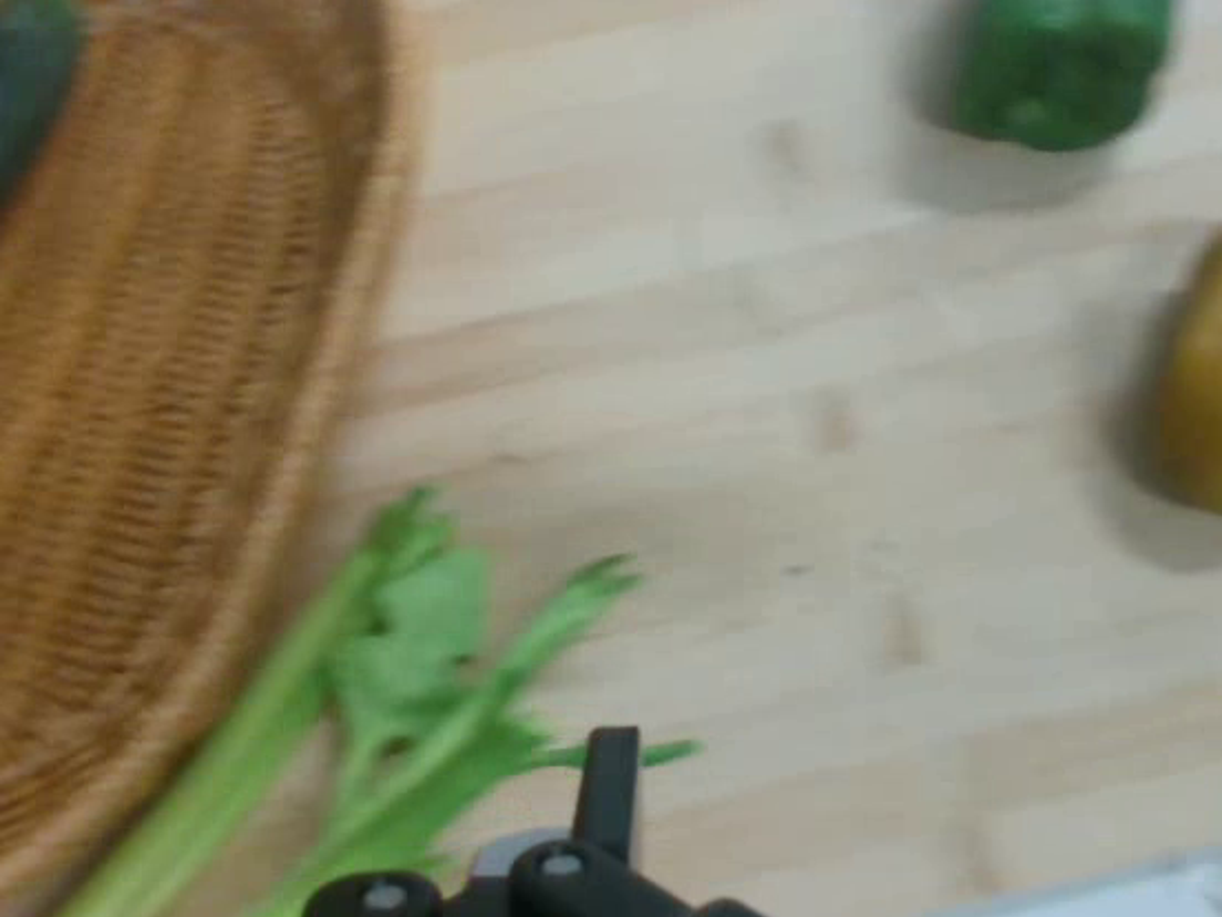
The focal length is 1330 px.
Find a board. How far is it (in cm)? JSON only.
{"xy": [886, 437], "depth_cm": 42.5}
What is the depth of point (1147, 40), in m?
0.40
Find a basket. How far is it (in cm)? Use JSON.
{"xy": [178, 437], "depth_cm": 41.9}
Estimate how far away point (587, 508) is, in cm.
41.7
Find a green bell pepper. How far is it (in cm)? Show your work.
Location: (1063, 63)
Edges: (948, 74), (1158, 74)
Span in pixels = 1158 − 948 = 210 px
Physical span ≈ 6.2 cm
Depth = focal length × physical span ÷ span in pixels = 1330 × 6.2 ÷ 210 = 39.3 cm
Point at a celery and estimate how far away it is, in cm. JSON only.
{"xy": [399, 705], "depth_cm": 39.2}
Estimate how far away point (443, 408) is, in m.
0.43
